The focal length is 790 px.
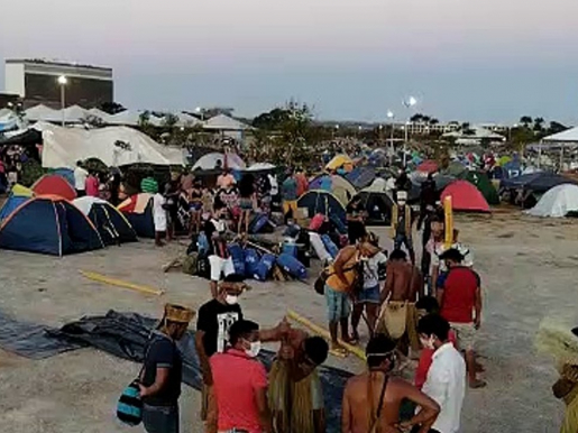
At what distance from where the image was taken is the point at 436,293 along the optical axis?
26.1 feet

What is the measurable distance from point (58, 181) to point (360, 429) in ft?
52.0

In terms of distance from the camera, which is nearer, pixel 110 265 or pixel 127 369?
pixel 127 369

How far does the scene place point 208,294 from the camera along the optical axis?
11.2 meters

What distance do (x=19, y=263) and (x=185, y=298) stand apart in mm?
3651

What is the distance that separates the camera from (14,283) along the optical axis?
447 inches

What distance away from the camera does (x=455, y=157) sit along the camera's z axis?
4695 centimetres

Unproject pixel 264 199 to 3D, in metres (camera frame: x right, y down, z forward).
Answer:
(-0.63, -0.44, 20.10)

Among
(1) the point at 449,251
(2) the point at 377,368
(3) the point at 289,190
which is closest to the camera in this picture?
(2) the point at 377,368

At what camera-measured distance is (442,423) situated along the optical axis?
15.1 ft

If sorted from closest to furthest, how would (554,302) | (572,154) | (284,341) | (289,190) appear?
(284,341)
(554,302)
(289,190)
(572,154)

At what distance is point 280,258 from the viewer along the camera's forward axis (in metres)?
12.3

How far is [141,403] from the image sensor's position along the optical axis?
471 cm

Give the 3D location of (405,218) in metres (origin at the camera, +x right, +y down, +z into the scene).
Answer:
(1.82, 0.03, 12.47)

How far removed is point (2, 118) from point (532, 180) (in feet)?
101

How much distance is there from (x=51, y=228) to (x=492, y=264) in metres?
7.95

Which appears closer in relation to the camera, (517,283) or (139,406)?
(139,406)

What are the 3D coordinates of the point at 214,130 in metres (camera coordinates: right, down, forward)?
(-4.53, -5.25, 48.39)

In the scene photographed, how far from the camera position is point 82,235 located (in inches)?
558

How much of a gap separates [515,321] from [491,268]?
4103 millimetres

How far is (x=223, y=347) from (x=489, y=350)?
4.64 metres

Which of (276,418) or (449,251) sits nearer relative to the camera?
(276,418)

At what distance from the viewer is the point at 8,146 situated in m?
24.8
